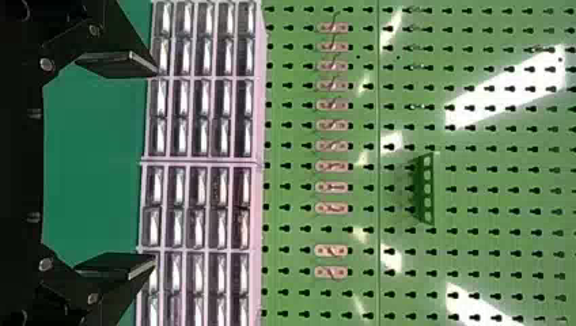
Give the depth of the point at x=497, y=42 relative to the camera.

72.2 centimetres, roughly.

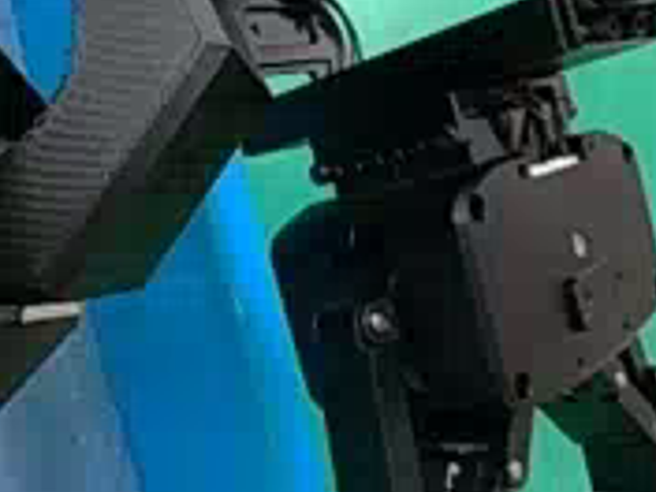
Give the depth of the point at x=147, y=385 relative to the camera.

33.6 centimetres, roughly.

